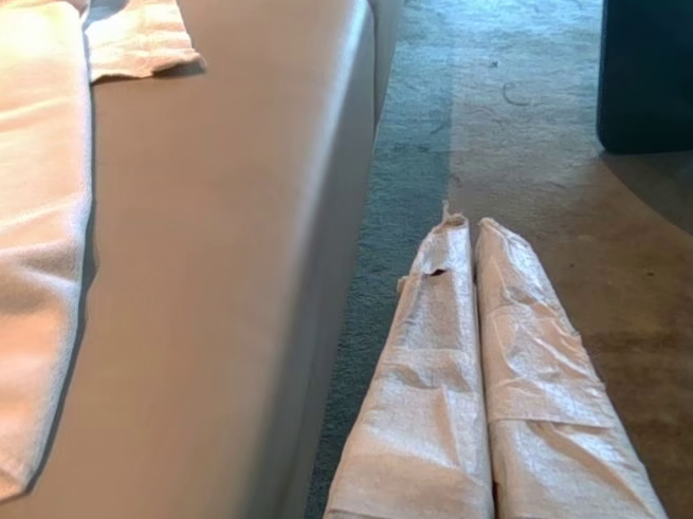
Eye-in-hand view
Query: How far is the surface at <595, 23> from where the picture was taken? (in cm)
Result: 173.6 cm.
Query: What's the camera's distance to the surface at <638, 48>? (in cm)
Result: 114.0 cm.
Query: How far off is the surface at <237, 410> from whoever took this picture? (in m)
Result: 0.397 m.
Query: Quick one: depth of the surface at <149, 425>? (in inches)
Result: 15.1 in.
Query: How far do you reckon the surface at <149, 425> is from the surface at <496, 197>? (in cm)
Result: 94.2 cm.
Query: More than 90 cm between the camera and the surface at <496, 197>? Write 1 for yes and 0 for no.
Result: 1
